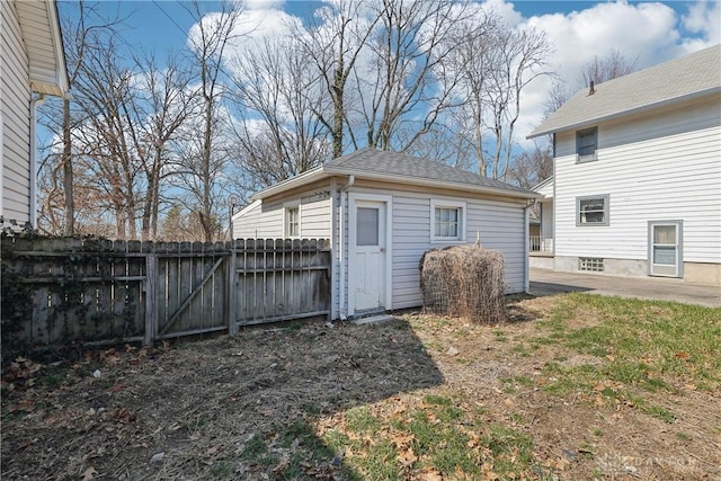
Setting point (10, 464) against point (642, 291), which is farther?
point (642, 291)

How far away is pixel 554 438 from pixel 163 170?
15.8 m

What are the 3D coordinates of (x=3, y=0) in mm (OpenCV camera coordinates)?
(-4515, -3039, 4262)

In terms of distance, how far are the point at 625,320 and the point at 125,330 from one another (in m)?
8.02

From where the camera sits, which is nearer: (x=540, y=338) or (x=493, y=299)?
(x=540, y=338)

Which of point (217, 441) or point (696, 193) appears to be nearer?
point (217, 441)

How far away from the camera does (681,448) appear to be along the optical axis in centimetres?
245

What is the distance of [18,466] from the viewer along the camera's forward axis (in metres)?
2.21

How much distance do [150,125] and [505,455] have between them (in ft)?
53.3

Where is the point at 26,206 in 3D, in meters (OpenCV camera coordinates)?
(-5.32, -0.54, 5.36)

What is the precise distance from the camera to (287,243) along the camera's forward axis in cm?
572

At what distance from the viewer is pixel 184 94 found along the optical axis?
14.6m

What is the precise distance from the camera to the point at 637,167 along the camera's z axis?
1176 centimetres

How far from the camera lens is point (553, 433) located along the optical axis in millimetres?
2646

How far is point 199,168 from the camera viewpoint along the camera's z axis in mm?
15133

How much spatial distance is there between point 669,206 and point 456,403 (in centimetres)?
1234

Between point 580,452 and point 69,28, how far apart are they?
16.5m

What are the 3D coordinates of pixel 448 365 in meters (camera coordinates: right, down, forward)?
(1.07, 1.52, 4.09)

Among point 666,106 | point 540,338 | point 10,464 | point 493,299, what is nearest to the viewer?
point 10,464

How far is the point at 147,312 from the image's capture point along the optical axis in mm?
4457

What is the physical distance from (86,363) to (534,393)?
16.1 feet

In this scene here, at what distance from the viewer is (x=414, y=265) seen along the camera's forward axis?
711cm

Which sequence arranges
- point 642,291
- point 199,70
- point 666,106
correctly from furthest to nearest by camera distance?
1. point 199,70
2. point 666,106
3. point 642,291
